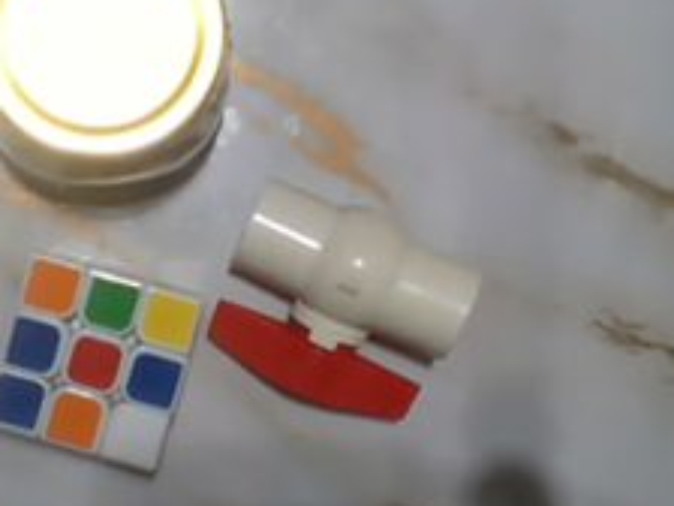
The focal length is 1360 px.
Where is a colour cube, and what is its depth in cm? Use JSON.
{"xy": [94, 371], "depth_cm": 41.0}
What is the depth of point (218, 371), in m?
0.465
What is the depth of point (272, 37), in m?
0.464
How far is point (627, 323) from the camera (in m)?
0.469
